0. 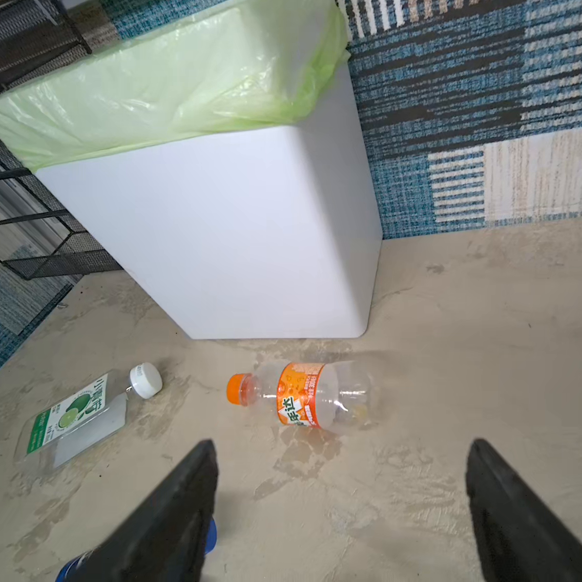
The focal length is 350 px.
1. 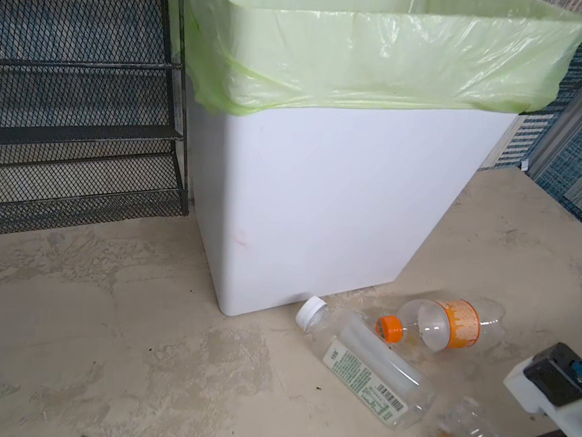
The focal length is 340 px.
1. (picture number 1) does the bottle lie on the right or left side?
right
